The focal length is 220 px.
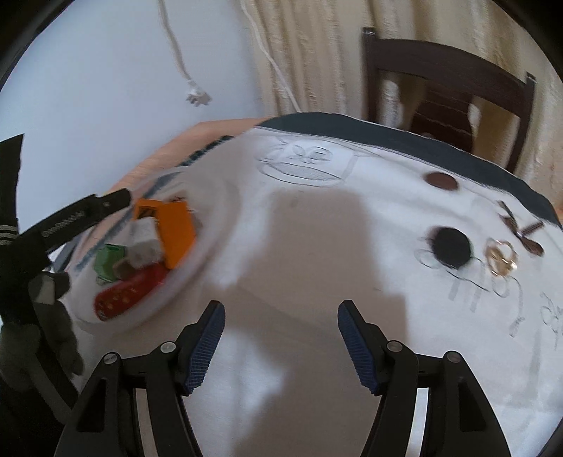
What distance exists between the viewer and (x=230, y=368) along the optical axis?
0.398 ft

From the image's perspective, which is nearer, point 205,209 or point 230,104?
point 205,209

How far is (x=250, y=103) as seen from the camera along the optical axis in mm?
660

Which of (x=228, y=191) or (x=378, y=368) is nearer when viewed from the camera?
(x=378, y=368)

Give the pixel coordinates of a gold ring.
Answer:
(501, 258)

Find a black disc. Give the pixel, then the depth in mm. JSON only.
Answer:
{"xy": [452, 248], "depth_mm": 139}

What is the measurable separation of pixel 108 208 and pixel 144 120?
0.46m

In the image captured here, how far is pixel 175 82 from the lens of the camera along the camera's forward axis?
1.370ft

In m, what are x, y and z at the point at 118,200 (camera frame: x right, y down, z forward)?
(-0.147, -0.043, 0.150)

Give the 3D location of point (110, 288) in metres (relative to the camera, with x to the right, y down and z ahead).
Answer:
(-0.154, 0.036, 0.146)

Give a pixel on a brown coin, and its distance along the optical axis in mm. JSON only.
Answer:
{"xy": [440, 181], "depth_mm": 189}

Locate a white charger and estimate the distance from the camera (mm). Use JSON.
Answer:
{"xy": [144, 243], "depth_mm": 142}

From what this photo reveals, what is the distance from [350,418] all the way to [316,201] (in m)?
0.18

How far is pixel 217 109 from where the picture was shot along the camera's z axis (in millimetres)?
575

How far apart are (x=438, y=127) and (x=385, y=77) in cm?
17.3

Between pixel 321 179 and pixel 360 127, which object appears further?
pixel 360 127

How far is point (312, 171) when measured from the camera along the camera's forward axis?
24.2 centimetres

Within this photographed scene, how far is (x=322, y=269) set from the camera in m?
0.16

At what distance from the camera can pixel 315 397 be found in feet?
0.34

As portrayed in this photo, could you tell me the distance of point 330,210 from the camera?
19.6cm

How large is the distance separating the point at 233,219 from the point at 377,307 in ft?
0.50
